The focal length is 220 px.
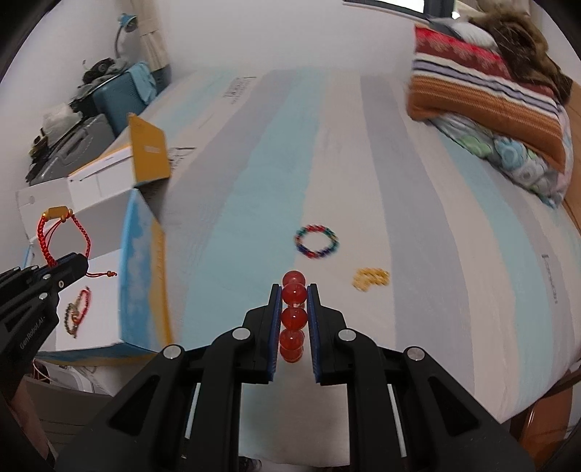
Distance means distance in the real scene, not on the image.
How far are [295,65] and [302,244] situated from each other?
1.018 meters

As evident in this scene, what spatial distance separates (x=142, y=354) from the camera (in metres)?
0.194

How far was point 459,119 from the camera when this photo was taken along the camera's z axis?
548 millimetres

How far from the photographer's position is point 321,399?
222mm

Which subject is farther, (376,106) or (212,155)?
(376,106)

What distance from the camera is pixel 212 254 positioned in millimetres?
338

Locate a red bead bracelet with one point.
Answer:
(293, 314)

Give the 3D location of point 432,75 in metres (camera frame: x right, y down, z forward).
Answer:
(0.474, -0.562, 0.516)

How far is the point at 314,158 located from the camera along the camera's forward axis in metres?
0.495

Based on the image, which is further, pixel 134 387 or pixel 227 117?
pixel 227 117

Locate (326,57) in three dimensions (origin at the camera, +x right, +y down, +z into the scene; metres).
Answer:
(0.149, -0.872, 0.825)

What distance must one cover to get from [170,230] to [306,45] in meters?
1.038

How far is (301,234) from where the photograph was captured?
0.359 meters

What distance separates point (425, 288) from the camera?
0.302 meters

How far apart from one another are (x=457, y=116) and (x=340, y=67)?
62.2 centimetres

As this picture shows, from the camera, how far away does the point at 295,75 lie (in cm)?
83.2

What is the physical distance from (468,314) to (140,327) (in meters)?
0.464

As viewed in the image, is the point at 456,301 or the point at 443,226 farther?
the point at 443,226
